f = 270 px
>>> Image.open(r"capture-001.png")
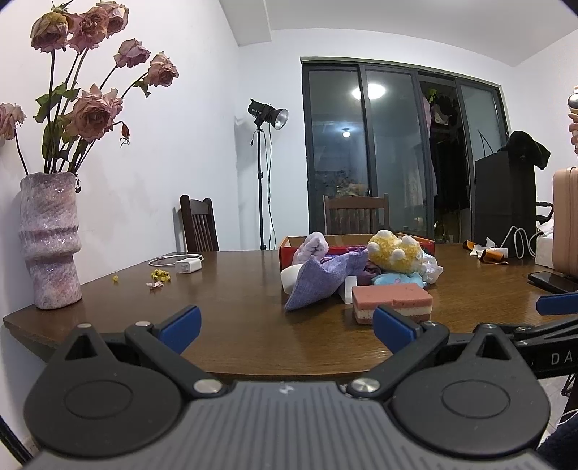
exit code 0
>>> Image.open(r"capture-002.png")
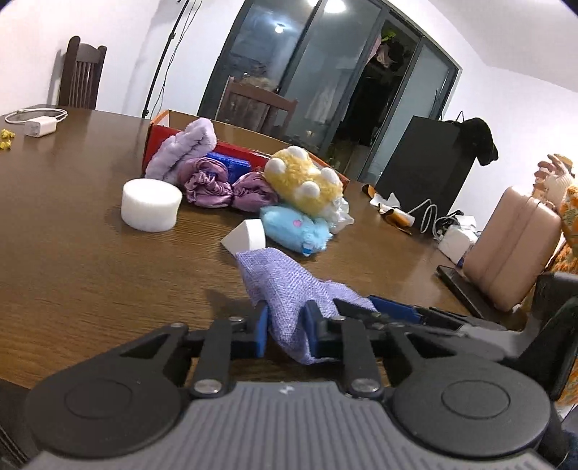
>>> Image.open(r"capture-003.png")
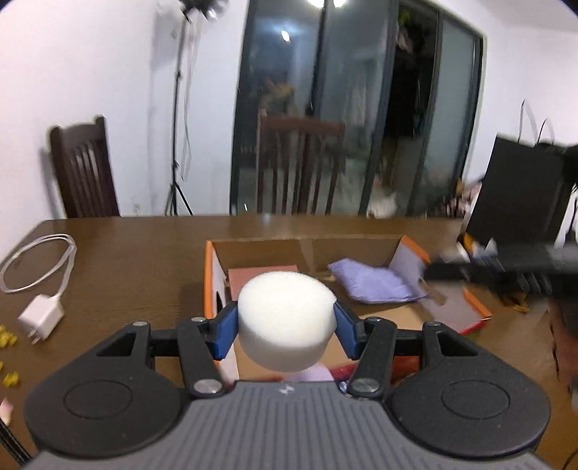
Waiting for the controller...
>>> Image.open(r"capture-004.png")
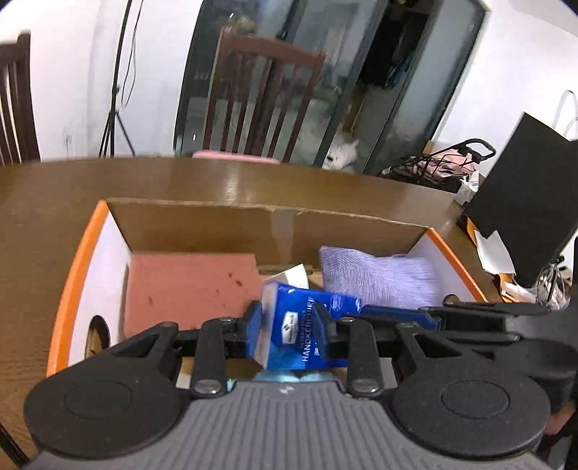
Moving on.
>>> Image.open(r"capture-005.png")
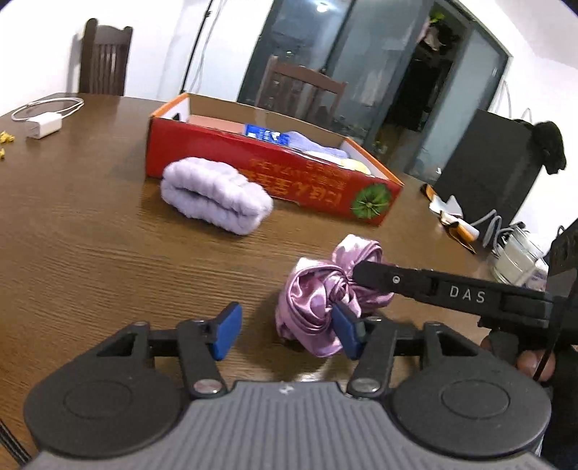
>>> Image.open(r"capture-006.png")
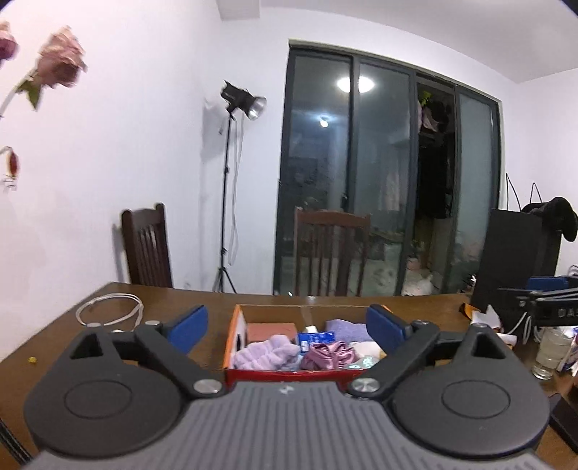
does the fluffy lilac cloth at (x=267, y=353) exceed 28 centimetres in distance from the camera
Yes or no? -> Yes
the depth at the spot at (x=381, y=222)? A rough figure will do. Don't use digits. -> Two hundred twenty-three centimetres
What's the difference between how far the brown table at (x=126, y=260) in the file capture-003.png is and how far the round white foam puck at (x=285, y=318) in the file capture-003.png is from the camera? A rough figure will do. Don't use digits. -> Twenty-seven centimetres
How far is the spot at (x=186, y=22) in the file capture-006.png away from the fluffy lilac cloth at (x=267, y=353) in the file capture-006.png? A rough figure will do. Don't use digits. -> One hundred fifty-seven centimetres
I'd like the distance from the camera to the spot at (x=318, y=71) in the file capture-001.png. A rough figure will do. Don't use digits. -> Two hundred eighteen centimetres
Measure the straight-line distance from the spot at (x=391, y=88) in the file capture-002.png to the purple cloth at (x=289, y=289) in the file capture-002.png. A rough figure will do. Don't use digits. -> Two hundred eighty-four centimetres
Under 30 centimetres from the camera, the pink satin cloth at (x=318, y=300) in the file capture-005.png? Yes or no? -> Yes
